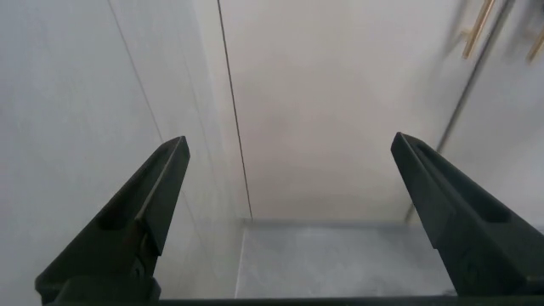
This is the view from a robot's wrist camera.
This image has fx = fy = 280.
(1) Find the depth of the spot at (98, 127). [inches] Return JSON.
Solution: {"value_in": 7.6}
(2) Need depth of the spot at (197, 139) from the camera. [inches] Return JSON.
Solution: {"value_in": 15.8}
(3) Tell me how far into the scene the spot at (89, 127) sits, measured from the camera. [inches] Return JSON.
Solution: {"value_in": 7.3}
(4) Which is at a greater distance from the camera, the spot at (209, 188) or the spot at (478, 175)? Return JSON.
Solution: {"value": "spot at (478, 175)"}
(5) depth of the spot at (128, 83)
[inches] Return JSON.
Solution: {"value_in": 8.9}
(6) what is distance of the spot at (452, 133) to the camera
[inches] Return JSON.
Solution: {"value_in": 20.8}
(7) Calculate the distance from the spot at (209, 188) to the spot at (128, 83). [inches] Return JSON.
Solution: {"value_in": 10.4}
